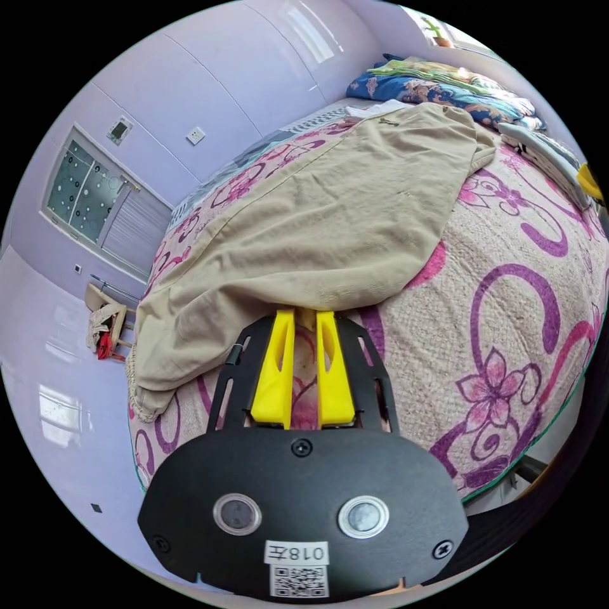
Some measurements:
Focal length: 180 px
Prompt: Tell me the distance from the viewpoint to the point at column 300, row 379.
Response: 18.1 centimetres.

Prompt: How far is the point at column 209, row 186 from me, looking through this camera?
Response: 94.6 centimetres.

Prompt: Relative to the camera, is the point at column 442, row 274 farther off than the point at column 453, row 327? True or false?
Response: True.

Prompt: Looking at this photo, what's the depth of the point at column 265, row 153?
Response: 67.0 centimetres.

